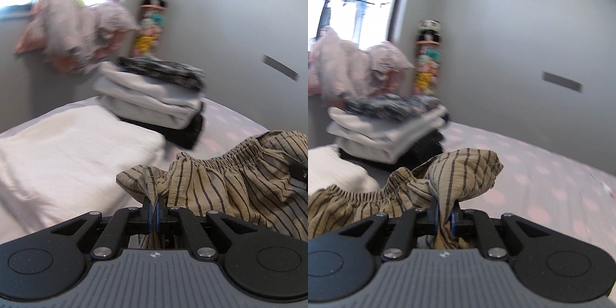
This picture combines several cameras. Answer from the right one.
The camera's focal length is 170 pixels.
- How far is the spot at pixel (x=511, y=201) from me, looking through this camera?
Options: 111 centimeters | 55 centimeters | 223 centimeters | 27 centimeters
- 55 centimeters
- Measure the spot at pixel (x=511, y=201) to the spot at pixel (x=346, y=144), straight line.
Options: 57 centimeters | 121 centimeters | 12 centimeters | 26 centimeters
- 57 centimeters
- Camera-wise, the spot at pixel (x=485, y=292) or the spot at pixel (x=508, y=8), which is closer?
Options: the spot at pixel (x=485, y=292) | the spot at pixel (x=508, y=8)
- the spot at pixel (x=485, y=292)
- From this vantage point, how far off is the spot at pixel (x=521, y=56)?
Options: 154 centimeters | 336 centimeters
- 154 centimeters
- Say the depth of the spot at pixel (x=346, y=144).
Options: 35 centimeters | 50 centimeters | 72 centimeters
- 50 centimeters
